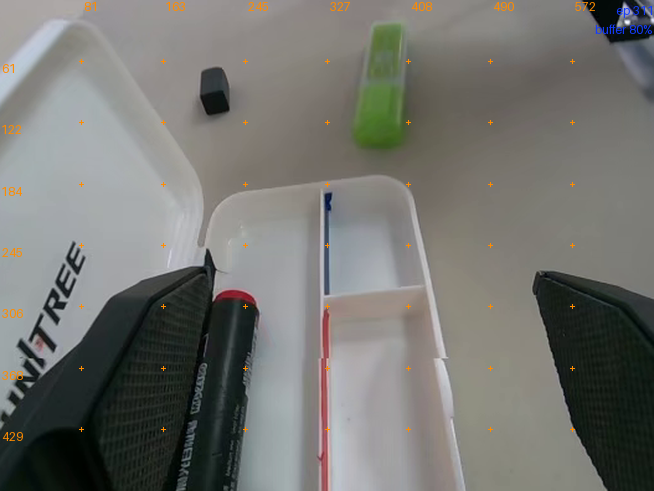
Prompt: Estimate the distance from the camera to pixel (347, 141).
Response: 0.229 meters.

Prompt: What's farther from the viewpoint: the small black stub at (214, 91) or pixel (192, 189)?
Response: The small black stub at (214, 91).

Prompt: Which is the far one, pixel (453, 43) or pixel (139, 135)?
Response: Pixel (453, 43).

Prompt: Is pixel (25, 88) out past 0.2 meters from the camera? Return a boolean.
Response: False

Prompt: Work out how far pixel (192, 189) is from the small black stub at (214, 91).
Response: 0.091 meters.

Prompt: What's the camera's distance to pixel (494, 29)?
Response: 0.272 meters.

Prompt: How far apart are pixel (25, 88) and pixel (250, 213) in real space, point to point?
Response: 0.094 meters.

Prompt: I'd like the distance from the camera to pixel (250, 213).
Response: 0.198 meters.

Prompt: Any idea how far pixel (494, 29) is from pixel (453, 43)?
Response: 0.027 meters.

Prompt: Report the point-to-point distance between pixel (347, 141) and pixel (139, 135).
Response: 0.099 meters.

